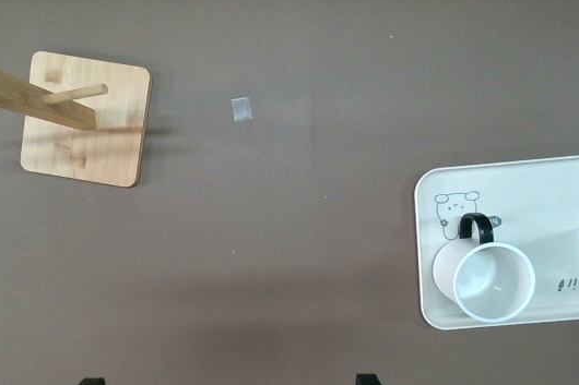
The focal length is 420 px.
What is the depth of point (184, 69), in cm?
56.3
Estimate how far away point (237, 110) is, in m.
0.56
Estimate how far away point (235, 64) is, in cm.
56.0
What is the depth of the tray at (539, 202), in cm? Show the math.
Actual size ≈ 21.8 cm
Edge pixels: (508, 163), (520, 323)
Size in pixels = √((520 - 508)² + (323 - 163)²) = 160 px
Depth = focal length · actual size / size in pixels = 420 · 21.8 / 160 = 57.2 cm
